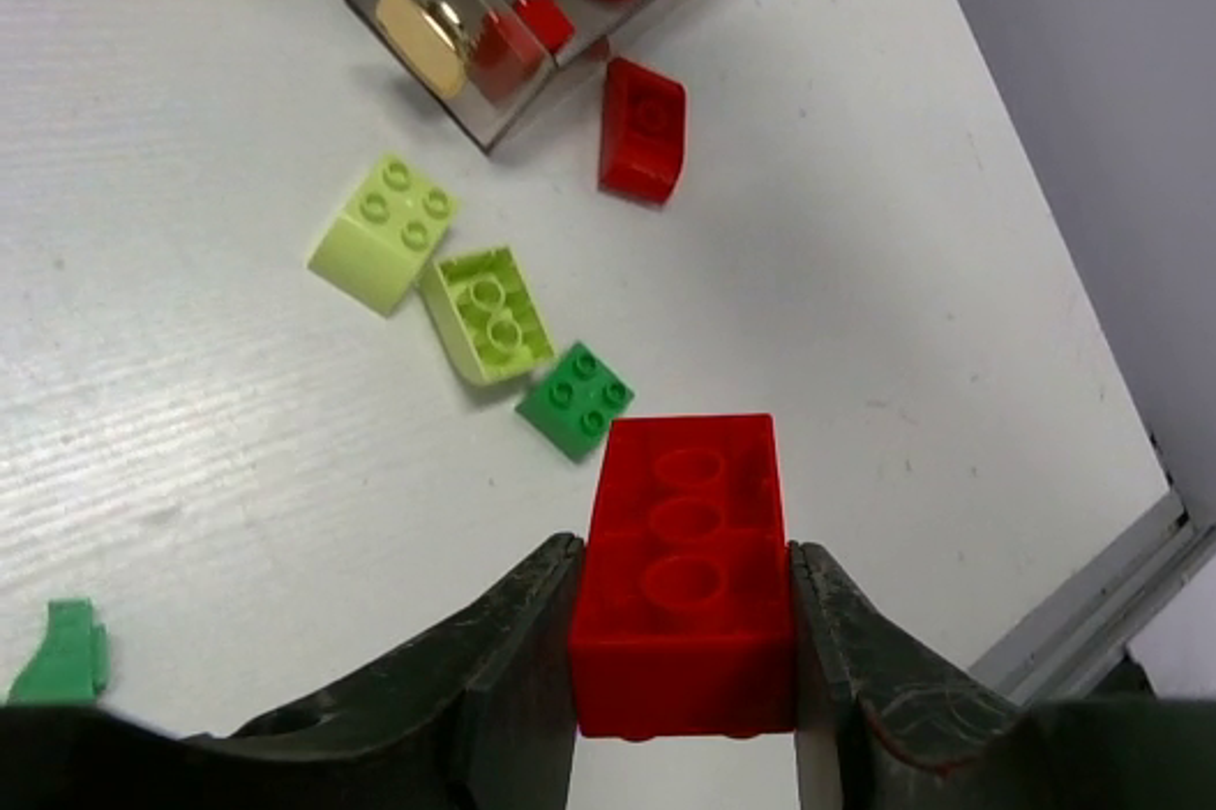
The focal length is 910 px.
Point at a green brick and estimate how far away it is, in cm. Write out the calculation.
Location: (571, 405)
Opposite edges: (547, 435), (609, 370)
Apparent size = sqrt((609 - 547)**2 + (435 - 370)**2) = 90 px
Actual size ~ 3.5 cm
Depth = focal length * actual size / apparent size = 910 * 3.5 / 90 = 35.4 cm
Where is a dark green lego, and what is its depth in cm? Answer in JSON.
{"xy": [70, 668], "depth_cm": 24.2}
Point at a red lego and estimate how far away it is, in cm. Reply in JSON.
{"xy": [684, 628], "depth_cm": 12.8}
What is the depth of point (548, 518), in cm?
34.8
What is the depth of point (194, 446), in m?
0.285
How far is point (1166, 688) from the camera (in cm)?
55.3
